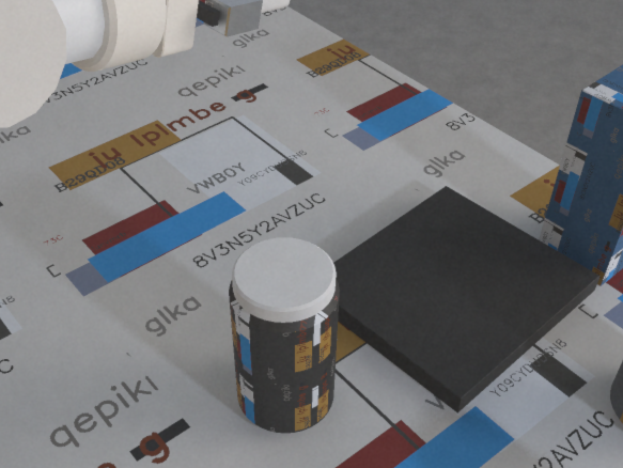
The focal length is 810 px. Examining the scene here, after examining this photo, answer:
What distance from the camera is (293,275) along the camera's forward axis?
1.900ft

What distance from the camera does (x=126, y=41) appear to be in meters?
0.453

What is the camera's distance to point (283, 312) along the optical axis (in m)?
0.556

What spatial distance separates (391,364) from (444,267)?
0.115m

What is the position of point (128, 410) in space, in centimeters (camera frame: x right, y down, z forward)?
(-15.3, 14.8, 67.0)

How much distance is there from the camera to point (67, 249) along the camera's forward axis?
812 mm

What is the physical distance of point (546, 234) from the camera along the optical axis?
80.5 cm

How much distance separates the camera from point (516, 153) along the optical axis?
3.072ft

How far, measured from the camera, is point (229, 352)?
2.356ft

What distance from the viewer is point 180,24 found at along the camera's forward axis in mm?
482

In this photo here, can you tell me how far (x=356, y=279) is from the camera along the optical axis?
0.757m

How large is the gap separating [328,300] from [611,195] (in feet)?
0.992

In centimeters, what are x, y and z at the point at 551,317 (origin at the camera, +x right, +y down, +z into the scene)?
(21.2, 7.4, 72.6)

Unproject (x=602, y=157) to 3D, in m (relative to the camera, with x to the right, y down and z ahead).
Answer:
(0.249, -0.065, 0.715)
